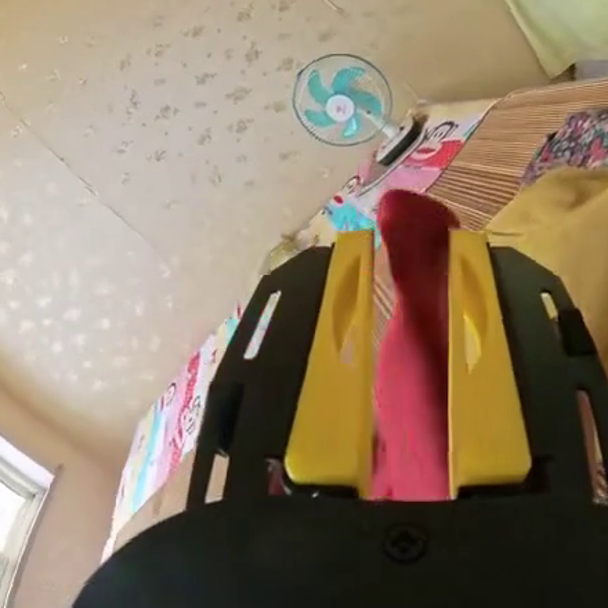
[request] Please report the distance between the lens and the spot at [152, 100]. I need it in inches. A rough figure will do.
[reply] Close to 65 inches.
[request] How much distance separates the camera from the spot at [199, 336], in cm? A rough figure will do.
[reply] Roughly 216 centimetres.
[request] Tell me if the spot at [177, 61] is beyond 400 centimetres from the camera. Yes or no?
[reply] no
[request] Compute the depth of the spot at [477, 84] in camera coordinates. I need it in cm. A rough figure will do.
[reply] The camera is 157 centimetres from the spot at [477, 84].
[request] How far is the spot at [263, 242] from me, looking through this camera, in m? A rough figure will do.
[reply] It's roughly 1.97 metres from the lens.
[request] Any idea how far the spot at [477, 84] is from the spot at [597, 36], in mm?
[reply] It comes to 646 millimetres.
